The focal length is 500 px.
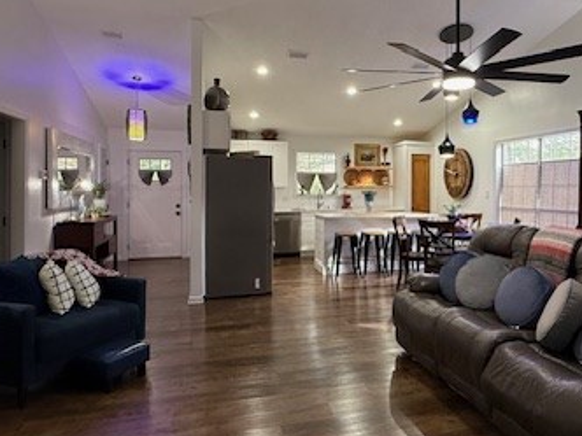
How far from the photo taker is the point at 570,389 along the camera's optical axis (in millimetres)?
2069

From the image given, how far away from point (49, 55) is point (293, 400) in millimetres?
4984

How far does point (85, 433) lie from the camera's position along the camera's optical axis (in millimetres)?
3039

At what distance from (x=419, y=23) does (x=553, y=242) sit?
3.54m

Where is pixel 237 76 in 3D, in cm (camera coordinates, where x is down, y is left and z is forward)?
(-204, 70, 728)

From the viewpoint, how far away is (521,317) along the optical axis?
114 inches

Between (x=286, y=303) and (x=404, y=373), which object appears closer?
(x=404, y=373)

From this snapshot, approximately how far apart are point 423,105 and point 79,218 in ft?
18.3

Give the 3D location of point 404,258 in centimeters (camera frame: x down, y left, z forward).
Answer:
(53, -154, 657)

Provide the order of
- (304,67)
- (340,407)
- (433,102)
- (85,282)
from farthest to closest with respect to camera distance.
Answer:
1. (433,102)
2. (304,67)
3. (85,282)
4. (340,407)

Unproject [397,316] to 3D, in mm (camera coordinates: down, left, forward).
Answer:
(762, -855, 3904)

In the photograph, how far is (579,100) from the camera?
5.59 metres

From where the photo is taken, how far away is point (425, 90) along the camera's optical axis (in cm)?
775

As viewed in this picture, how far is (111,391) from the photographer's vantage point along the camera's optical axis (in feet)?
11.9

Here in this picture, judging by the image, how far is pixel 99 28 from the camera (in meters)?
5.94

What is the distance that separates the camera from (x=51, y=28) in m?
6.07

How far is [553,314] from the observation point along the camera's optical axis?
257cm

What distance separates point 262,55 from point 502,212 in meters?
4.24

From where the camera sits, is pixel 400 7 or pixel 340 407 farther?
pixel 400 7

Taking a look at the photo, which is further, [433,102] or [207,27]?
[433,102]

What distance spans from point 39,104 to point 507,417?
18.2 feet

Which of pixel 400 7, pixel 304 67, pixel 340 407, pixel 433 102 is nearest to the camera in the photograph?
pixel 340 407

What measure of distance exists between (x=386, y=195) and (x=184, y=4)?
568 centimetres
